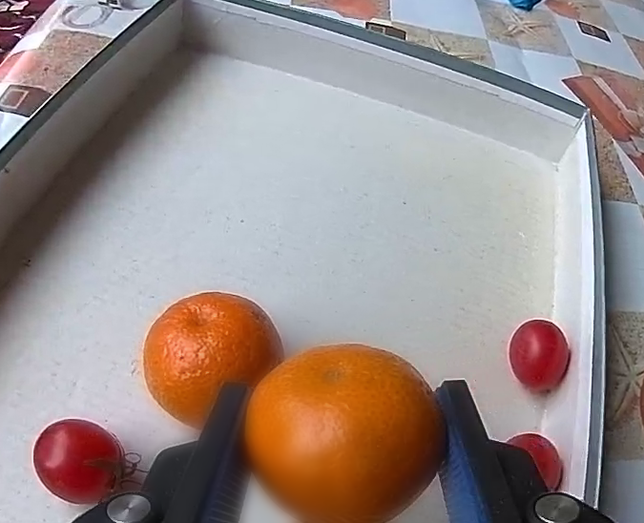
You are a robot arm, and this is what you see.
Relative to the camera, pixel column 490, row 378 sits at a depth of 8 inches.
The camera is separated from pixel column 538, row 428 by 7 inches.
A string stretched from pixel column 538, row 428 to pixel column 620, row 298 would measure 3 inches.
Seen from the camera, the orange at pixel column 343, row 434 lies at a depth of 4 inches.
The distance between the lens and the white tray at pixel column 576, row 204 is 9 inches.
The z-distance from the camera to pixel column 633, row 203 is 10 inches.
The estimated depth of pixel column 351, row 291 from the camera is 8 inches.
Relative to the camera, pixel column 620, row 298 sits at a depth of 9 inches.
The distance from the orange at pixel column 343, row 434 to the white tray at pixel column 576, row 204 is 7 inches.
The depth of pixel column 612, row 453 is 7 inches.
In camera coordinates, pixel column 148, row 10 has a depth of 10 inches.
